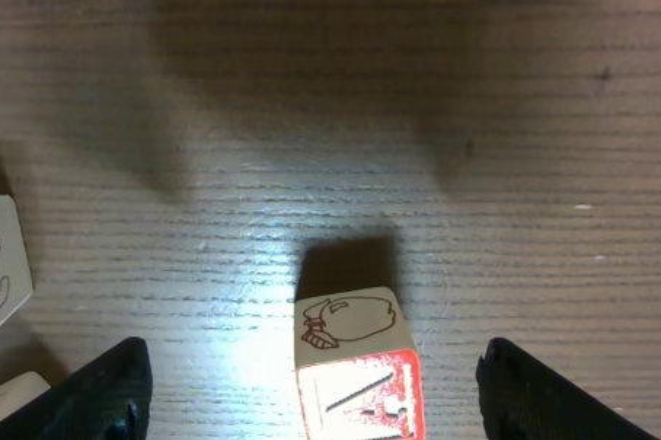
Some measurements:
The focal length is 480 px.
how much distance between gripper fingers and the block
2.0 centimeters, roughly.
